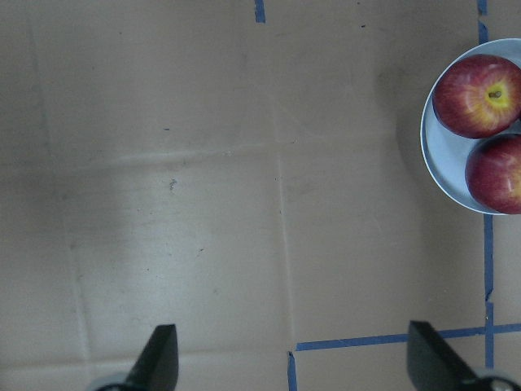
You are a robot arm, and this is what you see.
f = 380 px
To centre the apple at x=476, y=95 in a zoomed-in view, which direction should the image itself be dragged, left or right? left
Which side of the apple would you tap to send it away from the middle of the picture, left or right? left
